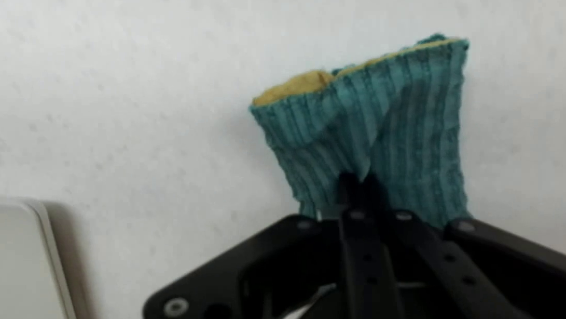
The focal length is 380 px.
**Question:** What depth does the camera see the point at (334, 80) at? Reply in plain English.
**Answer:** The point at (334, 80) is at a depth of 0.142 m.

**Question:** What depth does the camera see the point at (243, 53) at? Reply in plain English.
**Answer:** The point at (243, 53) is at a depth of 0.166 m.

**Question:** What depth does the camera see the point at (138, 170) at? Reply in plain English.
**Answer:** The point at (138, 170) is at a depth of 0.197 m.

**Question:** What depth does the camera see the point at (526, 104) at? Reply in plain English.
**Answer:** The point at (526, 104) is at a depth of 0.153 m.

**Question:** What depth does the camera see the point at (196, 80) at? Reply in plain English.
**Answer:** The point at (196, 80) is at a depth of 0.174 m.

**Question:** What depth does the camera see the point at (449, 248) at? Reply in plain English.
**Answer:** The point at (449, 248) is at a depth of 0.102 m.

